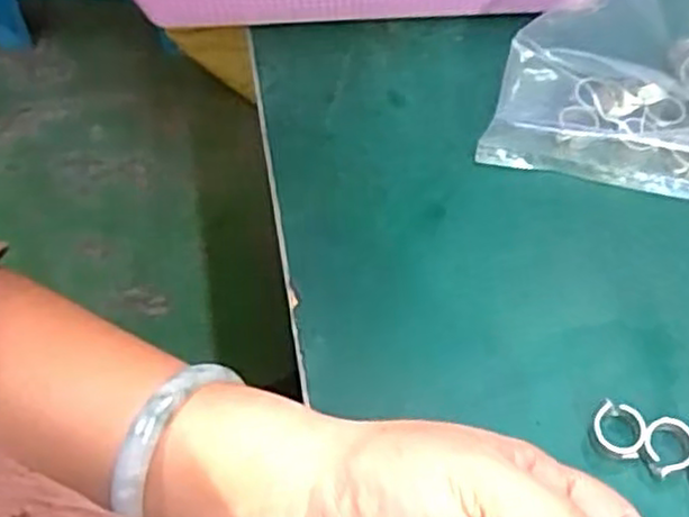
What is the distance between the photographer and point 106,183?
128.4cm

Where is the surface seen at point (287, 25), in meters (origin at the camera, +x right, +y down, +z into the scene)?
(-0.029, -0.124, 0.432)

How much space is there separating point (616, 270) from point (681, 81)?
0.116m

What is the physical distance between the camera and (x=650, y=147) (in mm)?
363

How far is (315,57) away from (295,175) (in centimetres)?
8.0

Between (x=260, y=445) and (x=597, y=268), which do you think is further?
(x=597, y=268)

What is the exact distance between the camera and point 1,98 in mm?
1428

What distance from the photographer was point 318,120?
1.307ft

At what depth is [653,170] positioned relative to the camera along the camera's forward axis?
14.36 inches

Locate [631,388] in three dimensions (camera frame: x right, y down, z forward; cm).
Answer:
(12.0, 5.4, 31.2)

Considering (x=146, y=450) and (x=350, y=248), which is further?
(x=350, y=248)

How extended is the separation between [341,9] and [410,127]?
7.6 cm

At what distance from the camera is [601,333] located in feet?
1.077

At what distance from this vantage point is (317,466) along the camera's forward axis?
0.238 meters

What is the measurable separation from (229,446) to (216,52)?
3.779 ft

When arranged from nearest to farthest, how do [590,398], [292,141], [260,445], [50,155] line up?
1. [260,445]
2. [590,398]
3. [292,141]
4. [50,155]

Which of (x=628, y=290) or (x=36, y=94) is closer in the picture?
(x=628, y=290)

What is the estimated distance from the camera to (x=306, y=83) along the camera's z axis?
1.349ft

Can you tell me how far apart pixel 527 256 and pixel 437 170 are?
62mm

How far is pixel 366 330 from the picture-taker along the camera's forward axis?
13.31 inches

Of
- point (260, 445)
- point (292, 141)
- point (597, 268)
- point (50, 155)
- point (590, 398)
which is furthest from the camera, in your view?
point (50, 155)

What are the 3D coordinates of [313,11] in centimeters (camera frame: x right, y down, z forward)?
(-1.5, -12.8, 42.0)
